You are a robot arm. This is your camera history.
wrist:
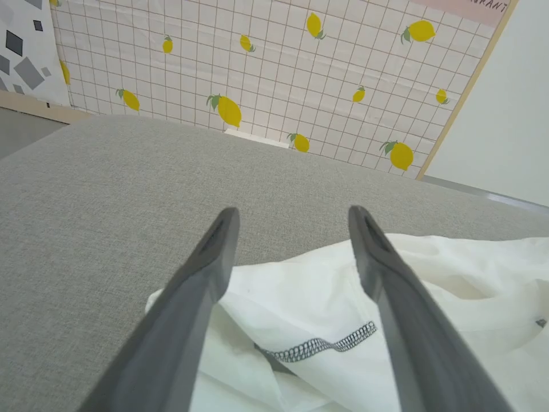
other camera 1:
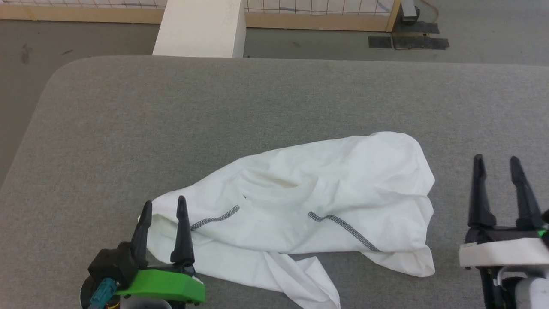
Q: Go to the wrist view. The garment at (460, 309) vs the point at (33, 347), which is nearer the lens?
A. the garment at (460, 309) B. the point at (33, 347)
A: B
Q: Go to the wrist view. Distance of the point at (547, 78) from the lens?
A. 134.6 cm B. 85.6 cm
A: B
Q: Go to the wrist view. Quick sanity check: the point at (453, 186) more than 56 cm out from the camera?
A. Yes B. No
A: A
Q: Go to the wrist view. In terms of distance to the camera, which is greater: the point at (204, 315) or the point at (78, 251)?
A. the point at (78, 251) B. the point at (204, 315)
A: A
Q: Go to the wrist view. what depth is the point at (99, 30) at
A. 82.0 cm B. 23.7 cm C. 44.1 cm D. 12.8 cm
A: A
